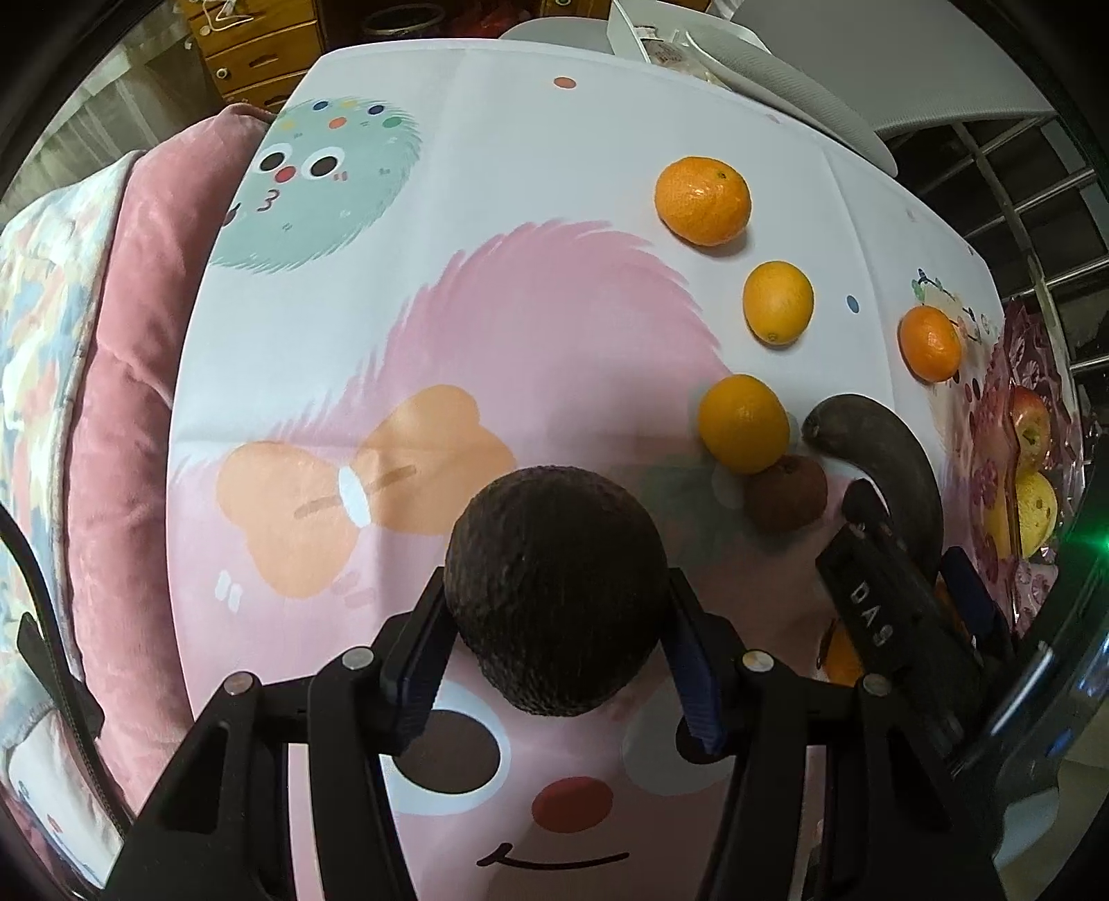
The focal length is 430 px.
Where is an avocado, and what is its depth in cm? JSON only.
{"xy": [556, 580], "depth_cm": 8.2}
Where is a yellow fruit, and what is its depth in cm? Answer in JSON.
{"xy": [741, 417], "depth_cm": 13.1}
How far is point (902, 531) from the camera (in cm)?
15.4
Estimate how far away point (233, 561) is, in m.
0.124
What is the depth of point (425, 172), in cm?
14.5
